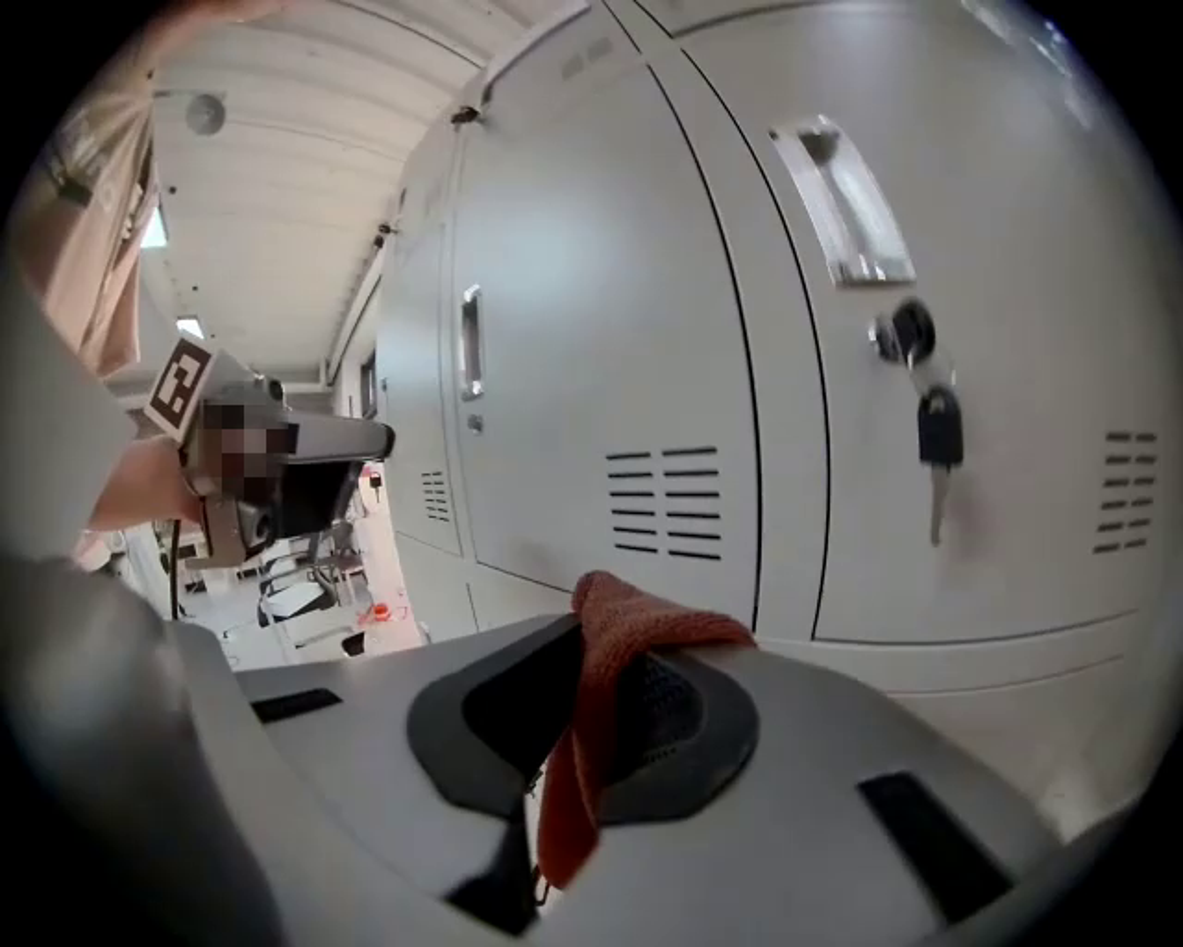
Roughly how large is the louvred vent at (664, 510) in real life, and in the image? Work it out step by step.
True span: about 6.0 cm
Edge pixels: (661, 451), (668, 556)
Span in the image = sqrt((668 - 661)^2 + (556 - 451)^2) = 105 px
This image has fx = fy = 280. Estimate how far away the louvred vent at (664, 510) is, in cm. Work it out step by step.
Distance = focal length * true span / span in the image = 280 * 6.0 / 105 = 16.0 cm
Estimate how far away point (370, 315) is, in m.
2.071
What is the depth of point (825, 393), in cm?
9.9
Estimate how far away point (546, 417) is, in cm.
19.4
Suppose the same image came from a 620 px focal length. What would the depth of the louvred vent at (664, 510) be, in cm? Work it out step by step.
Distance = focal length * true span / span in the image = 620 * 6.0 / 105 = 35.4 cm
